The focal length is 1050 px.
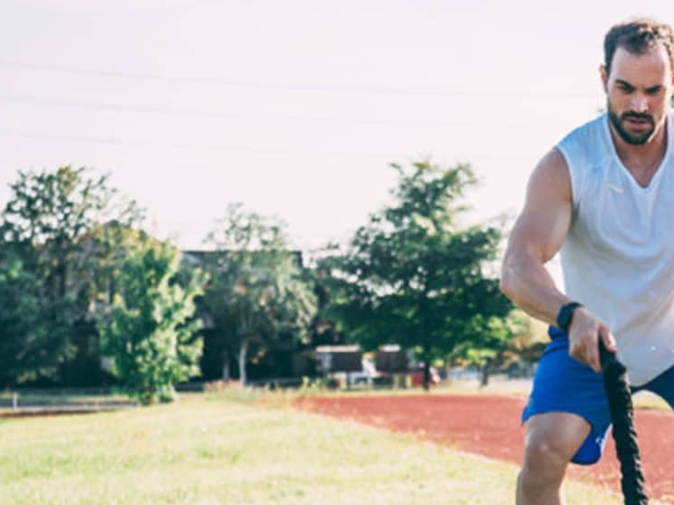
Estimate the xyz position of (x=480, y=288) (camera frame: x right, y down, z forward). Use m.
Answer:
(7.15, 1.80, 51.74)

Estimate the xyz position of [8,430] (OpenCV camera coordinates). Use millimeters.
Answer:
(-7586, 4156, 24883)

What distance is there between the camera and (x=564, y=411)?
407cm

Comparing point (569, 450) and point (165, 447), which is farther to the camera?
point (165, 447)

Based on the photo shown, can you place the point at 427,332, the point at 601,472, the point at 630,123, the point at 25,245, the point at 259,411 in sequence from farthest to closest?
the point at 25,245, the point at 427,332, the point at 259,411, the point at 601,472, the point at 630,123

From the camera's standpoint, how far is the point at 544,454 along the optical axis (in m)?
4.09

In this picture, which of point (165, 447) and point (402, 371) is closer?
point (165, 447)

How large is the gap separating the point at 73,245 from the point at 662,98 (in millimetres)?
61321

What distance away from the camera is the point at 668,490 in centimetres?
960

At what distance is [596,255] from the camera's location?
4134mm

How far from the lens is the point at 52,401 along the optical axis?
45.2 m

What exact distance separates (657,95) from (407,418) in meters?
20.5

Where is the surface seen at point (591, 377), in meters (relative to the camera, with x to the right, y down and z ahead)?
(1.01, 0.50, 4.08)

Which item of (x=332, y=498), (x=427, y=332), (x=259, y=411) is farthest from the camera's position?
(x=427, y=332)

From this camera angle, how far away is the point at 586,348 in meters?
3.27

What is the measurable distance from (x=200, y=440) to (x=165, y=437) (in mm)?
1465

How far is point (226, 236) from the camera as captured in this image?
2476 inches

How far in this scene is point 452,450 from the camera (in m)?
13.8

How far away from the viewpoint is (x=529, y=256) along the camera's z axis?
153 inches

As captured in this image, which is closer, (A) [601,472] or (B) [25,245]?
(A) [601,472]

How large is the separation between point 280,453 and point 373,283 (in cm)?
4059

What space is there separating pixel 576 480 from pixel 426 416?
14.3 m

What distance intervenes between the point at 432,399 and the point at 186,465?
23934 millimetres
